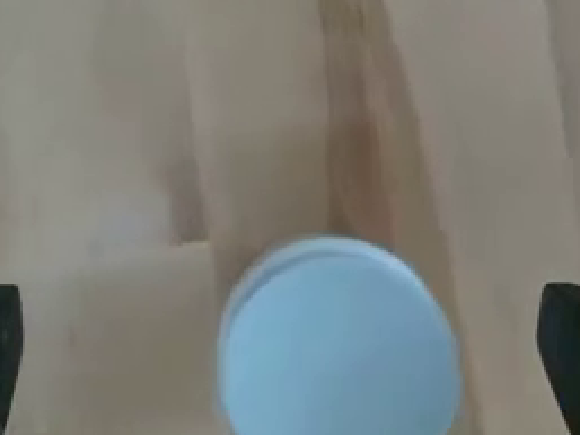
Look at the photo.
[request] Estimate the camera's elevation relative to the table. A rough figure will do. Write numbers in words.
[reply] One hundred seventy-nine millimetres
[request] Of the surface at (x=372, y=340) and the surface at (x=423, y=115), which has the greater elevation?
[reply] The surface at (x=372, y=340)
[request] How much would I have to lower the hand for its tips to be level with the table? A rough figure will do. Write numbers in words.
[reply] Sixty-nine millimetres
